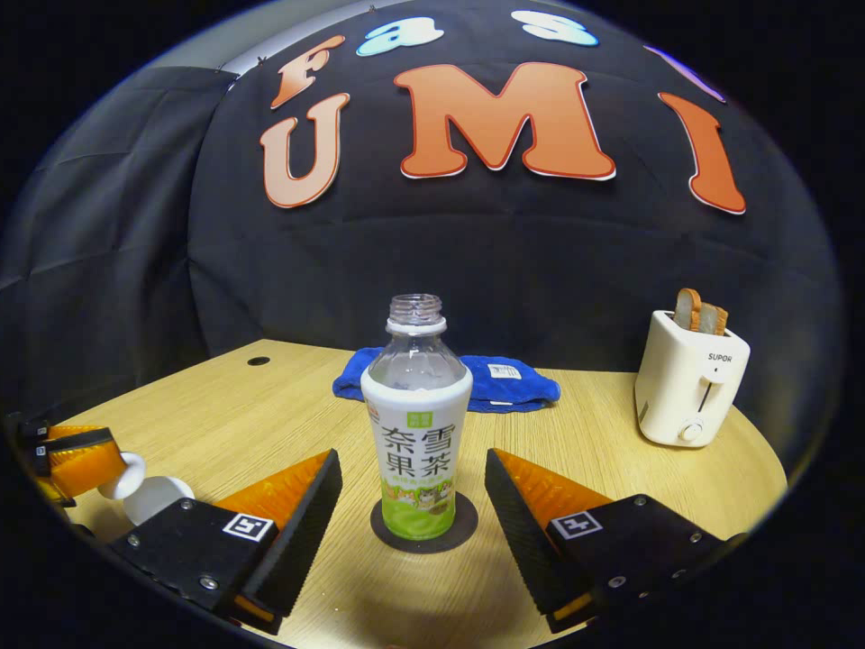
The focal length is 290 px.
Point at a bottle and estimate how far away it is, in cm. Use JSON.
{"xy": [417, 377], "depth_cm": 13.0}
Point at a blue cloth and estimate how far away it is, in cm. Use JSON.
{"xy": [525, 393], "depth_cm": 36.4}
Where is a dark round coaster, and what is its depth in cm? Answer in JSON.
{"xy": [457, 534], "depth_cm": 18.0}
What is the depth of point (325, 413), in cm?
39.3
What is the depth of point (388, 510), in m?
0.17
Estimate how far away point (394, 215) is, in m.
0.48
